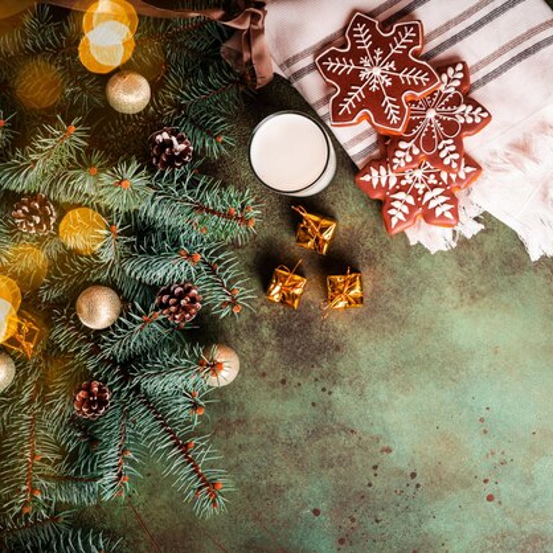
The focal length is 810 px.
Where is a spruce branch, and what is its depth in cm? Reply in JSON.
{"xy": [188, 465], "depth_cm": 65.0}
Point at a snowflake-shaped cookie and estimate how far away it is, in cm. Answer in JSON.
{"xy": [377, 74], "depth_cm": 65.1}
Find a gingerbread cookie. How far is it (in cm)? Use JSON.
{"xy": [417, 192], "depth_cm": 66.8}
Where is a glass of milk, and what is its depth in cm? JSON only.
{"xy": [293, 154], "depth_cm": 65.9}
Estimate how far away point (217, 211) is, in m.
0.646
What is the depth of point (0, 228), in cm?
61.5
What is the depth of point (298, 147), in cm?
65.9
